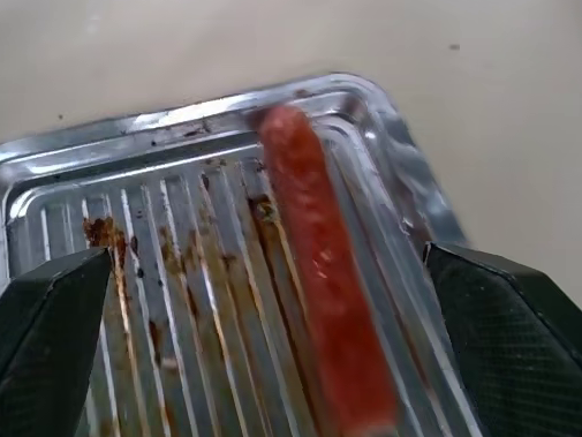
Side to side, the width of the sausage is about 0.7 inches.
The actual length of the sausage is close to 4.2 inches.
